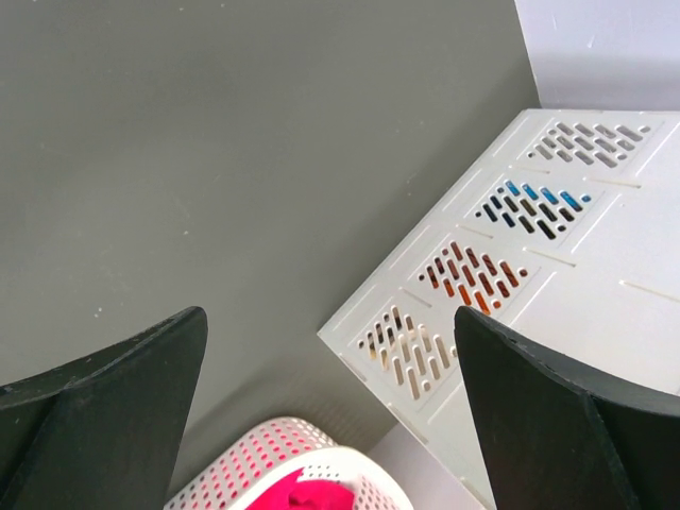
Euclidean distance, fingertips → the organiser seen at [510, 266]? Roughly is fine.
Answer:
about 23 cm
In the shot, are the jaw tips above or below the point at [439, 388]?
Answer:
above
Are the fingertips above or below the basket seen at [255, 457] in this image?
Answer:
above
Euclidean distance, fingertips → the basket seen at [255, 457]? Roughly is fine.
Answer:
about 27 cm
